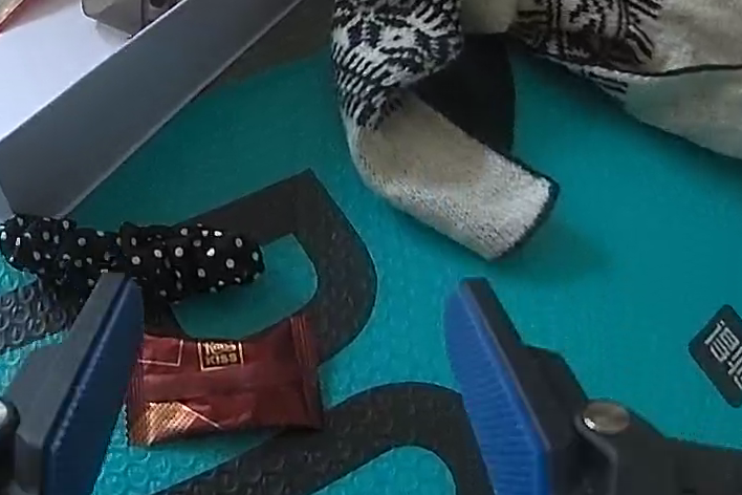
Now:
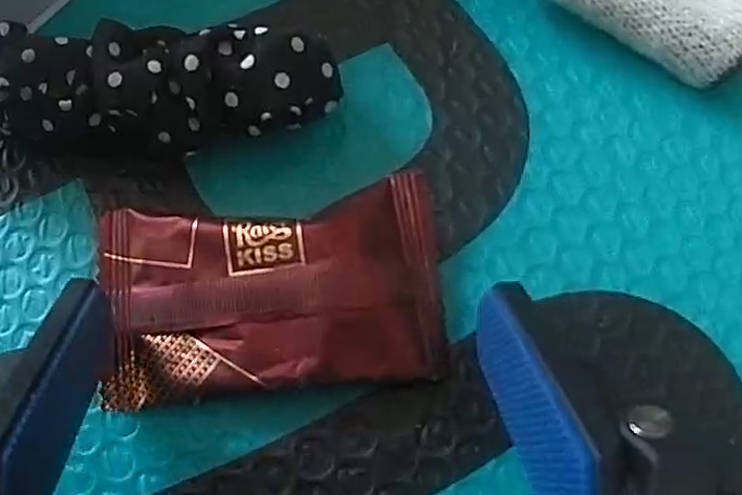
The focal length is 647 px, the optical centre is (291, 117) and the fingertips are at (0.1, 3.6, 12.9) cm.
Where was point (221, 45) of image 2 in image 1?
[195, 240]
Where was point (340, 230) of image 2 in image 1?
[262, 346]
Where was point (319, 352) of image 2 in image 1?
[251, 411]
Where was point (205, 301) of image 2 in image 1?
[188, 383]
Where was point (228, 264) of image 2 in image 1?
[201, 364]
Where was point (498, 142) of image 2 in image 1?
[356, 295]
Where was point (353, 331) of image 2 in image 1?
[270, 400]
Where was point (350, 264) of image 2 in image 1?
[269, 364]
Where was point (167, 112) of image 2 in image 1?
[164, 279]
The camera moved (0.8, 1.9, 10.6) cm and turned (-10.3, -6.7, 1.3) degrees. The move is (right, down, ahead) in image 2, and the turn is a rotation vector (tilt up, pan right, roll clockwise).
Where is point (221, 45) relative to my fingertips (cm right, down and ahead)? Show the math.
Same point in image 1: (195, 240)
Lens distortion: too large to triangulate
Depth by eye ≈ 13.6 cm
Right of the camera = (x - centre x) × depth / focal length = (221 - 291) × 13.6 / 647 = -1.5 cm
Down from the camera = (y - centre y) × depth / focal length = (45 - 117) × 13.6 / 647 = -1.5 cm
From the fingertips = (right, down, depth) - fingertips = (-1.5, -1.5, 13.6) - (0.1, 3.6, 12.9) = (-1.6, -5.1, 0.7) cm
If I closed now, would that point be between the fingertips? no
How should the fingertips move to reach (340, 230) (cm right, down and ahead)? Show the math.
Same point in image 1: (262, 346)
Lens distortion: small
Corrected for the turn = (262, 346) rotated by (10.3, 6.7, -1.3) degrees = (341, 222)
Disparity in y = 222 - 230 = -8 px, too small to triangulate
Depth by eye ≈ 12.5 cm
Right of the camera = (x - centre x) × depth / focal length = (340 - 291) × 12.5 / 647 = 0.9 cm
Down from the camera = (y - centre y) × depth / focal length = (230 - 117) × 12.5 / 647 = 2.2 cm
From the fingertips = (right, down, depth) - fingertips = (0.9, 2.2, 12.5) - (0.1, 3.6, 12.9) = (0.8, -1.4, -0.4) cm
If I closed now, would that point be between the fingertips? maybe
